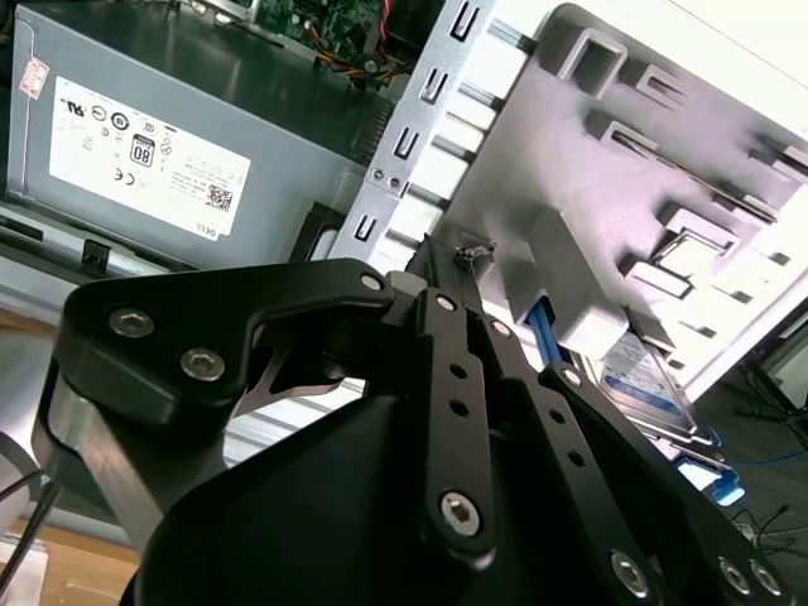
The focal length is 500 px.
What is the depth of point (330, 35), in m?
0.302
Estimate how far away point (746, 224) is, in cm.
36.7
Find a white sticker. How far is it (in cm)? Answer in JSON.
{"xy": [116, 152], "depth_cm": 20.3}
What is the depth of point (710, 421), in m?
1.558
